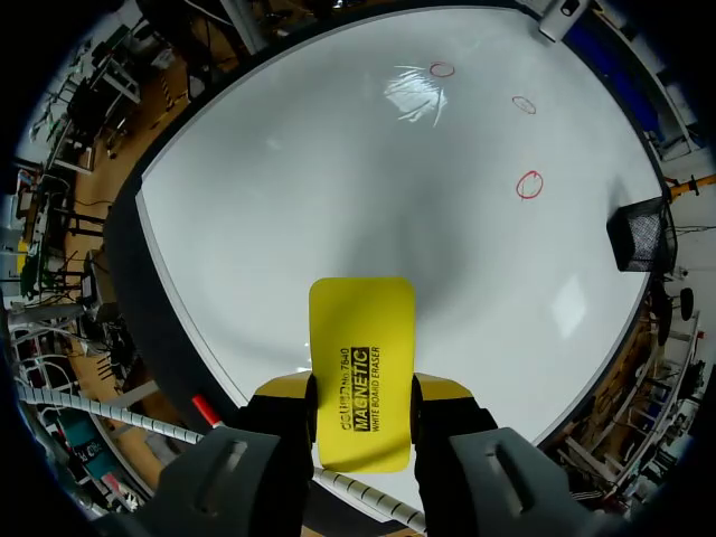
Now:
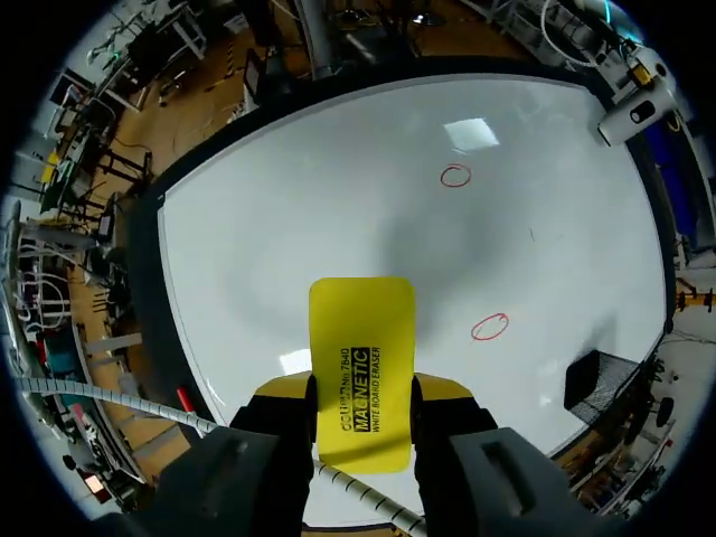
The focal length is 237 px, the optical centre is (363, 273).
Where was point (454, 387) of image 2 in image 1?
on the gripper
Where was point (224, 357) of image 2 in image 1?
[243, 319]
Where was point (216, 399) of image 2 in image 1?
[246, 389]
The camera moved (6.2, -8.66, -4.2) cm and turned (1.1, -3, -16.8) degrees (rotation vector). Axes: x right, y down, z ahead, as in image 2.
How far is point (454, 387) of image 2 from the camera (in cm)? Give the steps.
In image 1: it moves with the camera, so can't triangulate
Estimated depth ≈ 8.3 cm
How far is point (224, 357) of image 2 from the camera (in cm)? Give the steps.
In image 1: (243, 319)
Lens distortion: too large to triangulate
Estimated depth ≈ 23.2 cm
